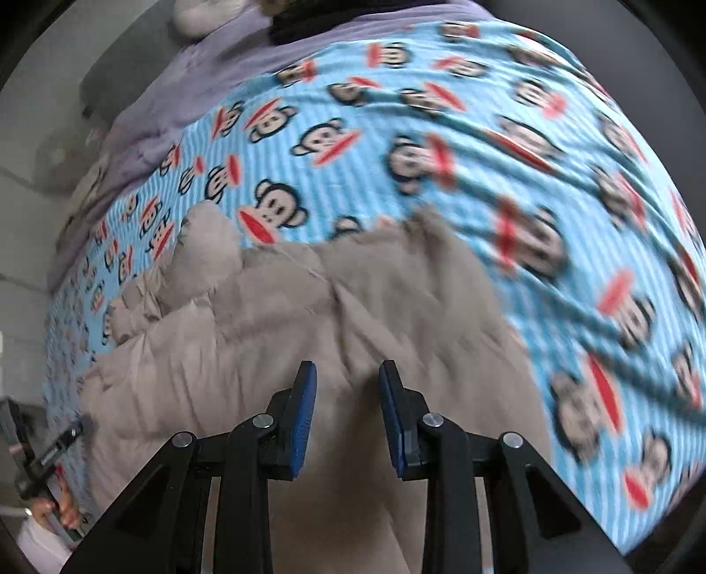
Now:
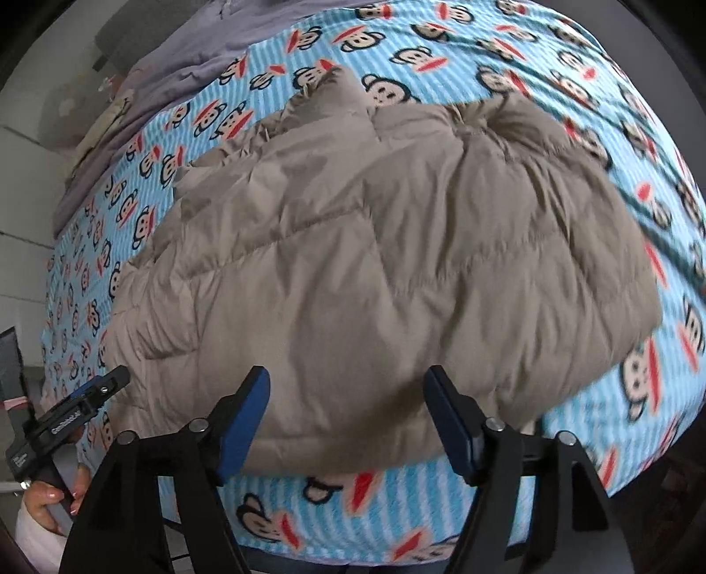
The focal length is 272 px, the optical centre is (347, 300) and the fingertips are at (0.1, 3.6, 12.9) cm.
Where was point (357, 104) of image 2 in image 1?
[209, 269]
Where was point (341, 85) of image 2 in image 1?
[187, 248]
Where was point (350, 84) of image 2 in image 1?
[202, 241]
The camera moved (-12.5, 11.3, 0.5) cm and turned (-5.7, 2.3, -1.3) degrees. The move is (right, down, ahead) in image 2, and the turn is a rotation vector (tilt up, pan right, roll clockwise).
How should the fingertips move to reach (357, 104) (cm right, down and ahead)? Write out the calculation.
Match in image 1: (209, 269)
Lens distortion: too large to triangulate
Depth ≈ 18.4 cm
Right of the camera ≈ 0.8 cm
Down from the camera ≈ -16.3 cm
From the fingertips = (right, down, depth) − fingertips = (0.8, -16.3, 18.4) − (0.1, 3.6, 12.9) = (0.7, -19.9, 5.5) cm
Is that point where the fingertips would close? no
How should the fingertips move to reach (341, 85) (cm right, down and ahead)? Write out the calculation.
Match in image 1: (187, 248)
Lens distortion: too large to triangulate
Depth ≈ 18.1 cm
Right of the camera ≈ -0.5 cm
Down from the camera ≈ -18.6 cm
From the fingertips = (right, down, depth) − fingertips = (-0.5, -18.6, 18.1) − (0.1, 3.6, 12.9) = (-0.6, -22.2, 5.2) cm
Is that point where the fingertips would close? no
